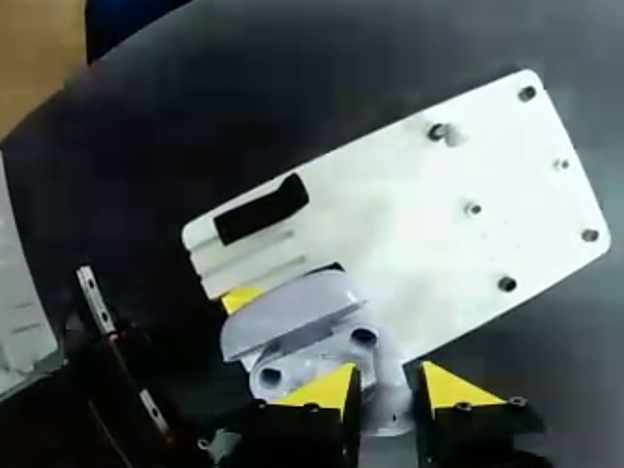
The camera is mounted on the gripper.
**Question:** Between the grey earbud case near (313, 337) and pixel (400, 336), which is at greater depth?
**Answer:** pixel (400, 336)

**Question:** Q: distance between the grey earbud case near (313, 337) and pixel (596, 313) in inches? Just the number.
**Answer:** 10.5

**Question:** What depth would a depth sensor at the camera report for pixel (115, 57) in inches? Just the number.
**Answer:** 12.1

